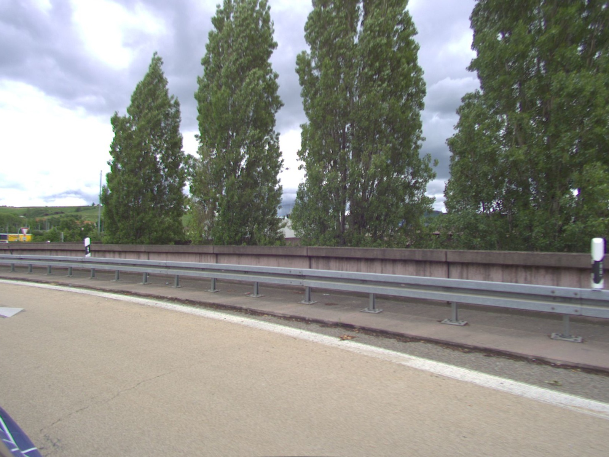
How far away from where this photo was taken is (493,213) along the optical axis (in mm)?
14148

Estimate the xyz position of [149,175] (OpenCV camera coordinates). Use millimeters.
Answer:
(-11135, -3687, 27022)

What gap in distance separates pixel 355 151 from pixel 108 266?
12.1 metres

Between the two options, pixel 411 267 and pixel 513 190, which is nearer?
pixel 411 267

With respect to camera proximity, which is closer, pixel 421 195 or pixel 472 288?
pixel 472 288

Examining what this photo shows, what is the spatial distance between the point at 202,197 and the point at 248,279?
16.4 meters

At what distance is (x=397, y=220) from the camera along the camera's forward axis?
54.4 ft

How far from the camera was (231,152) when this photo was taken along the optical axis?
2257 cm

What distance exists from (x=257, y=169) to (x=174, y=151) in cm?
867

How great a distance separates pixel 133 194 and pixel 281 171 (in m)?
10.3

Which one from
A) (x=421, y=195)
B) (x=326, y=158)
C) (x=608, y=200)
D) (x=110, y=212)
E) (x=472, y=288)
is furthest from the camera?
(x=110, y=212)

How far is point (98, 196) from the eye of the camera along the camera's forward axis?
26441mm

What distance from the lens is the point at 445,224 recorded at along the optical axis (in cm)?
1222

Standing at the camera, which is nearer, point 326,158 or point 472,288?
point 472,288

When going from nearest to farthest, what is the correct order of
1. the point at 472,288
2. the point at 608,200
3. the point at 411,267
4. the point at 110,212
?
the point at 472,288, the point at 411,267, the point at 608,200, the point at 110,212

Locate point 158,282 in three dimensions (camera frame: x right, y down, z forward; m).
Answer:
(-3.99, 1.44, 10.33)

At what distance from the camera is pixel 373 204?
16578 millimetres

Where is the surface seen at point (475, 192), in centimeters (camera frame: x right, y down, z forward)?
(559, -114, 1247)

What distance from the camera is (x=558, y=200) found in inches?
472

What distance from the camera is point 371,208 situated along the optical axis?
16.7 meters

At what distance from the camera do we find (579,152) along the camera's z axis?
33.3 feet

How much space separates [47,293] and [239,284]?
479 cm

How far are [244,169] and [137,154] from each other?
27.0ft
